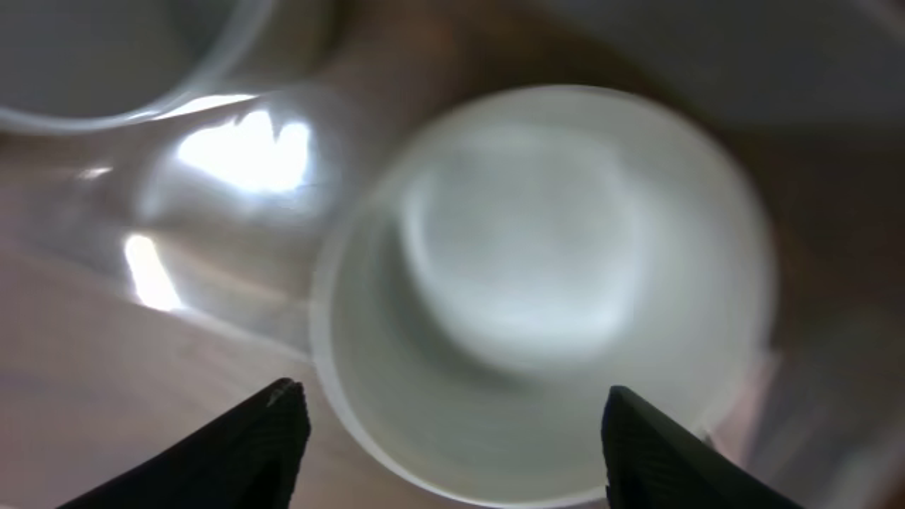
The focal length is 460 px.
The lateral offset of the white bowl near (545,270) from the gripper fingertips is 3.9 cm to the right.
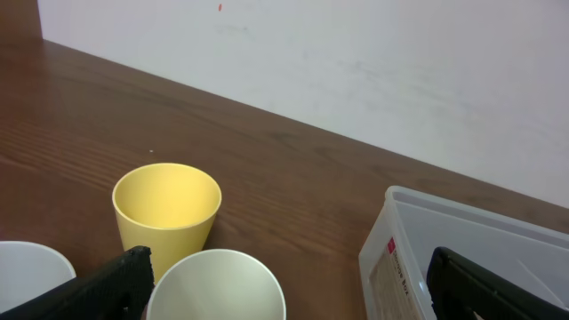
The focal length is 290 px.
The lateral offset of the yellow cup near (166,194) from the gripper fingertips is 11.3 cm to the left.
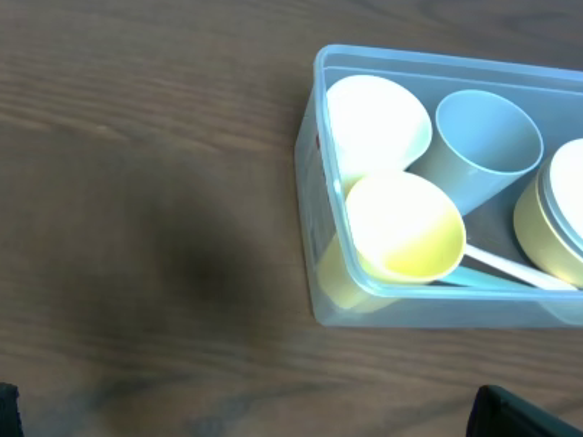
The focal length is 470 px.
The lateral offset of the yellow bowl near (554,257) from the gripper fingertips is 23.6 cm to the right.
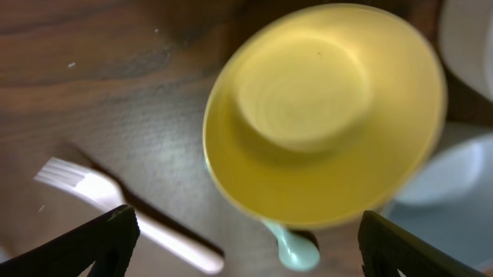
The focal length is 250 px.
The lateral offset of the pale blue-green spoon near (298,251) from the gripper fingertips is 4.6 cm to the right.
